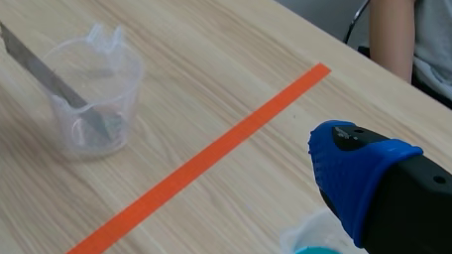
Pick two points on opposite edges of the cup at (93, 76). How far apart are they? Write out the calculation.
Real span ≈ 11.5 cm
Edges: (81, 37), (117, 149)
Span in pixels = √((117 − 81)² + (149 − 37)²) = 118 px
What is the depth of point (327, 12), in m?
1.035
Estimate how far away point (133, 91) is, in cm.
34.8
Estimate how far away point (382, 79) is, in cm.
51.4
